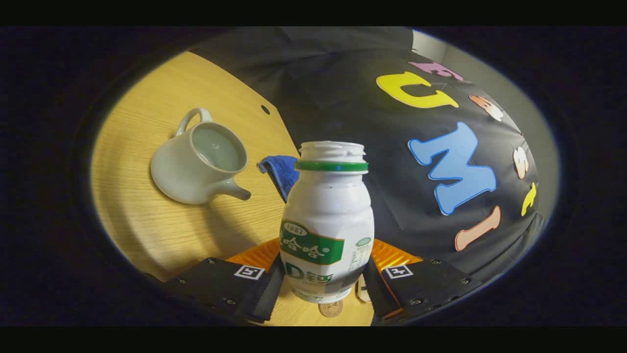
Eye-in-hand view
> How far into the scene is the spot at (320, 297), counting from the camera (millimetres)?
Roughly 90 millimetres.
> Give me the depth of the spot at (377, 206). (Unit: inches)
Roughly 17.6 inches.
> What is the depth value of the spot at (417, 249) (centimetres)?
Roughly 40.4 centimetres.
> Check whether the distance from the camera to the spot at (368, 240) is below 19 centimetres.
Yes.
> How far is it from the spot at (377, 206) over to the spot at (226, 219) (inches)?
Roughly 17.0 inches.
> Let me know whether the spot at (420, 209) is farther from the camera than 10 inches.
Yes.
